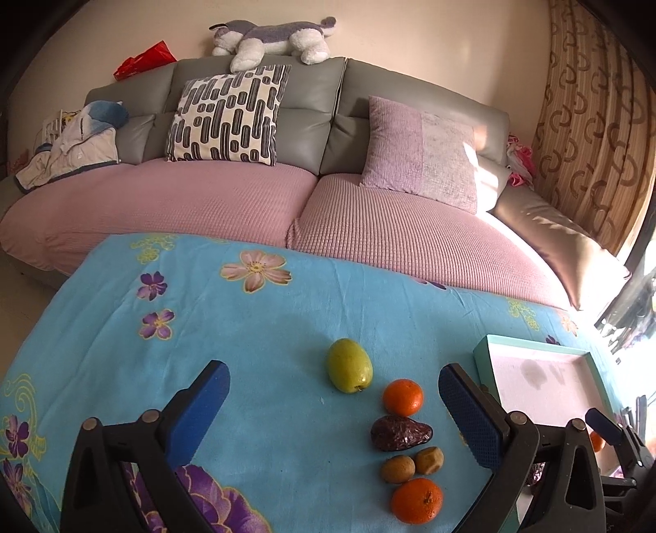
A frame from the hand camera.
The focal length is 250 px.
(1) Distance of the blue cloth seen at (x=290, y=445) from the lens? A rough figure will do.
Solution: About 17 cm
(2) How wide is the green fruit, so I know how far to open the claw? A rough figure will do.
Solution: About 4 cm
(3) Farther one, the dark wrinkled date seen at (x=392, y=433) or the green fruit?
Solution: The green fruit
